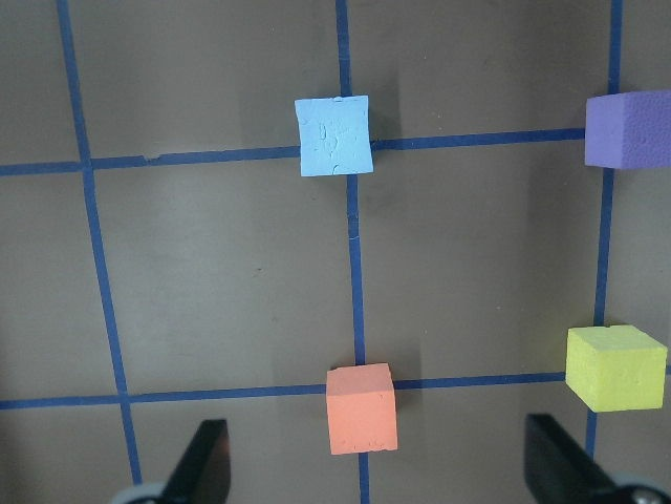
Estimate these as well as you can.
Current distance from fingertips to the resting block at (615, 364)? No need to be exact. Answer: approximately 352 mm
